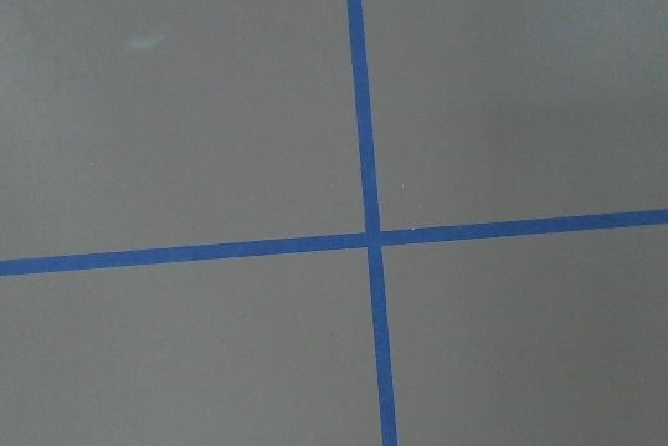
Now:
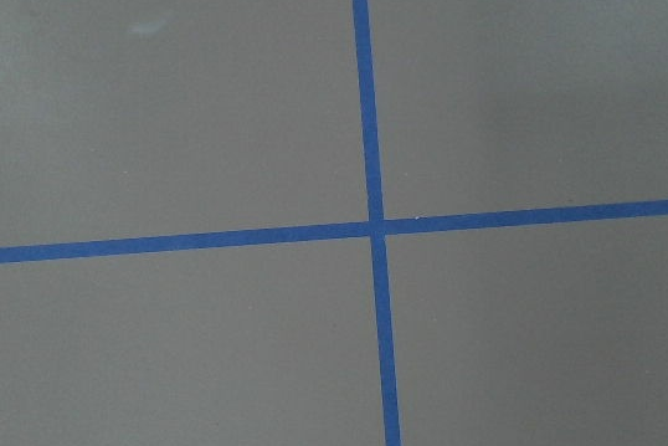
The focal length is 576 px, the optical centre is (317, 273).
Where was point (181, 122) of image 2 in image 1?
[179, 135]
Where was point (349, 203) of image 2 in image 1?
[346, 214]
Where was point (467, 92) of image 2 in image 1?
[462, 104]
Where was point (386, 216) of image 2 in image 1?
[383, 227]
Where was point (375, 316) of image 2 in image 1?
[372, 326]
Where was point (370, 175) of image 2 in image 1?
[367, 187]
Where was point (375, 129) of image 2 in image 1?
[371, 141]
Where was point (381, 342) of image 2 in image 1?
[379, 352]
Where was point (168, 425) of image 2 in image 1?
[167, 435]
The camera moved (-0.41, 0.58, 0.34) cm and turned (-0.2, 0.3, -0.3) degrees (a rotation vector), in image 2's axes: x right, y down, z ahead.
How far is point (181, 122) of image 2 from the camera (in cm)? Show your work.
Match in image 1: (179, 135)
Lens distortion: small
With the camera's turn undone = (179, 135) rotated by (0.2, -0.3, 0.3) degrees = (176, 132)
Shift in y = 132 - 122 = 10 px
Pixels from centre = 132 - 273 = -141 px
Depth = (focal length * move down - pixels from centre * move ahead) / shift = (576 * 0.58 - (-141) * 0.34) / 10 = (334.08 - (-47.94)) / 10 = 382.02 / 10 = 38.2 cm
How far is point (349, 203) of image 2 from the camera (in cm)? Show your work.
Match in image 1: (346, 214)
Lens distortion: small
With the camera's turn undone = (346, 214) rotated by (0.2, -0.3, 0.3) degrees = (343, 212)
Shift in y = 212 - 203 = 9 px, too small to triangulate
Estimated depth ≈ 38.8 cm
